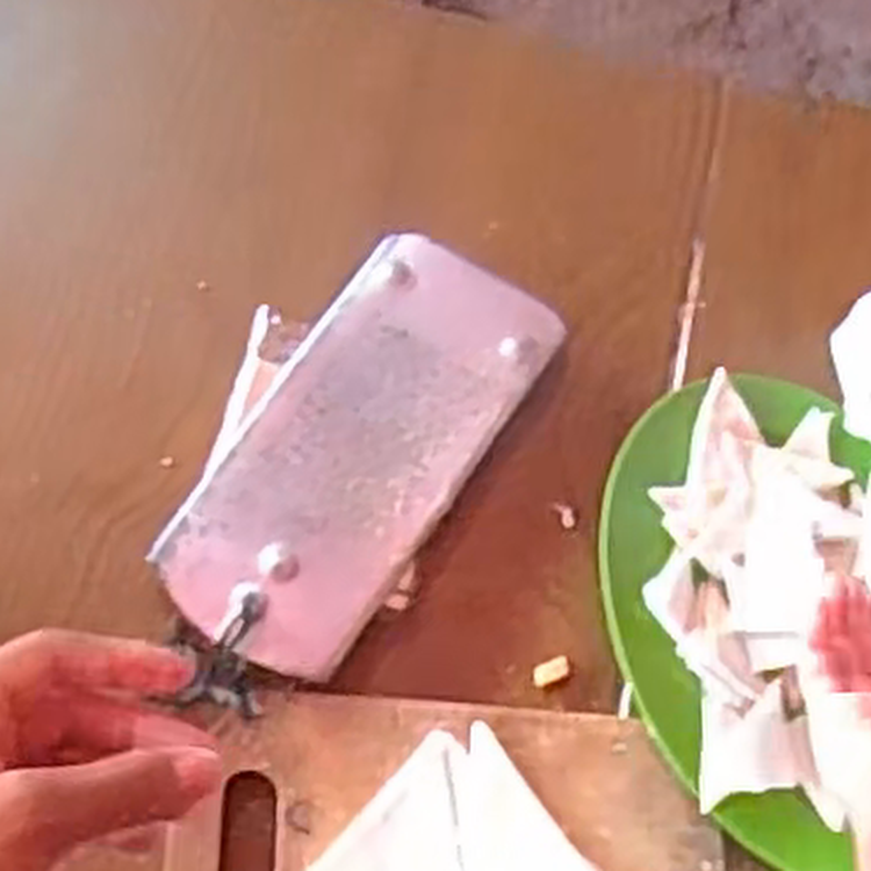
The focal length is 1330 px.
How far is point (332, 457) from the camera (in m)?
0.655
